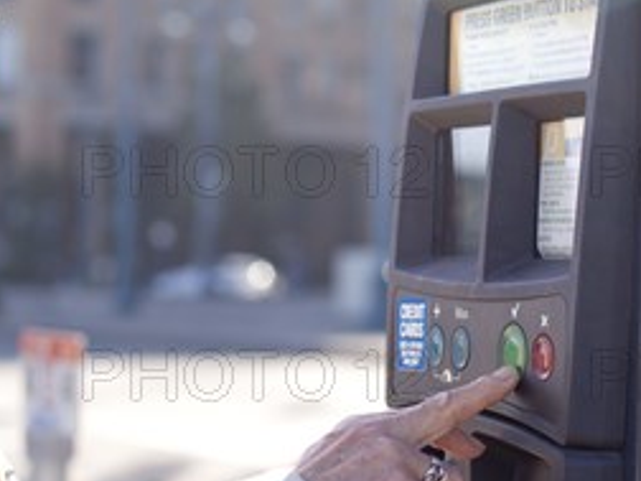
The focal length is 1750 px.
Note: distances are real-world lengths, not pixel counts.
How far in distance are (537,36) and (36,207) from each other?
3850 cm

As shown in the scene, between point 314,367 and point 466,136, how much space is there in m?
16.1

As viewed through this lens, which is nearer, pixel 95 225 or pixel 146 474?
pixel 146 474

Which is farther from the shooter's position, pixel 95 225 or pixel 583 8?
pixel 95 225

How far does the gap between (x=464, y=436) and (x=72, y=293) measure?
3675 centimetres

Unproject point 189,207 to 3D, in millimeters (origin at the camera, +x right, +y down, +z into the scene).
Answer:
(-3559, -899, 47616)

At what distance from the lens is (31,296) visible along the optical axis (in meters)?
35.3

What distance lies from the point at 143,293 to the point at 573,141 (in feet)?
125

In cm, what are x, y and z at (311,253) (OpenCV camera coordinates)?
(-27, 39, 5306)

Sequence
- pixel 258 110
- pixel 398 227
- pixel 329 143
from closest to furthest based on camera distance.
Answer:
pixel 398 227, pixel 258 110, pixel 329 143

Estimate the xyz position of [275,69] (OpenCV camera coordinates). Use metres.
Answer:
(-1.30, -4.97, 51.04)

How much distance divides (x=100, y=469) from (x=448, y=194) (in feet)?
25.0

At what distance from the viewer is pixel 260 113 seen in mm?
44637

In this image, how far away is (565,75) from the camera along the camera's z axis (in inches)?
86.2

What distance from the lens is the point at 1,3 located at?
41080 millimetres

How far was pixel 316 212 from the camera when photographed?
175 ft

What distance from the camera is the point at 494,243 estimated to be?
2.25m

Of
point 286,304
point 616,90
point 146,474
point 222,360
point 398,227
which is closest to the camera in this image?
point 616,90

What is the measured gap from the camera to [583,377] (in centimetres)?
206

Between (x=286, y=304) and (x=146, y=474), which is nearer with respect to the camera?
(x=146, y=474)

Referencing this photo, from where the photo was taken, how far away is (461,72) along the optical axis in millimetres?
2437

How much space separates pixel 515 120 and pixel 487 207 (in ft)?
0.39

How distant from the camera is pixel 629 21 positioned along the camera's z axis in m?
2.06
